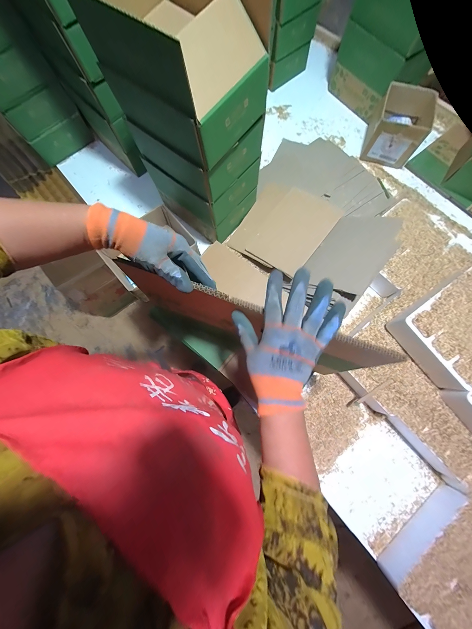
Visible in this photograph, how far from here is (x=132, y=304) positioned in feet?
4.648

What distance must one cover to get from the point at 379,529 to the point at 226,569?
0.577m

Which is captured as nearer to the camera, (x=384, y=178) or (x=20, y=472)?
(x=20, y=472)

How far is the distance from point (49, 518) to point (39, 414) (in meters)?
0.071

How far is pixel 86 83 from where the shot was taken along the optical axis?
49.4 centimetres

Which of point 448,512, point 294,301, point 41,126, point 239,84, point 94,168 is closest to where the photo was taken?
point 294,301

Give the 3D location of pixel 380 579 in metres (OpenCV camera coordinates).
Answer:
(0.763, 1.393, 1.146)

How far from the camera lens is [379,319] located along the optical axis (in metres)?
0.550

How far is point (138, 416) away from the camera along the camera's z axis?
0.677 feet

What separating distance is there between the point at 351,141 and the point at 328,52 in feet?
1.449

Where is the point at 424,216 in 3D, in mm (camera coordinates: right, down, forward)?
(528, -274, 611)

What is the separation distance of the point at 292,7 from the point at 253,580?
3.980 ft

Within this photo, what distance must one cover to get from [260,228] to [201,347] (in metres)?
0.394

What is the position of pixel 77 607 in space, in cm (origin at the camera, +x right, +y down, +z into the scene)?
(-7.4, 13.7, 10.2)

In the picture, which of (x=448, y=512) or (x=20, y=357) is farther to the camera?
(x=448, y=512)

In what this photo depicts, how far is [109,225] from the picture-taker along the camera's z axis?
258 mm

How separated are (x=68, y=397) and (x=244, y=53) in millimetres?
630

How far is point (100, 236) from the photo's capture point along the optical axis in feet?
0.863

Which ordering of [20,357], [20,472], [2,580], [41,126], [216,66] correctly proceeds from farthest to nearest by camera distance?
[41,126], [216,66], [20,357], [20,472], [2,580]

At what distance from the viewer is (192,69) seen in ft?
1.225

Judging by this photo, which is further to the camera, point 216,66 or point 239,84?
point 216,66

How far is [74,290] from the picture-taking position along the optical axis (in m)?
1.052

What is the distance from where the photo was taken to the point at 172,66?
368 mm
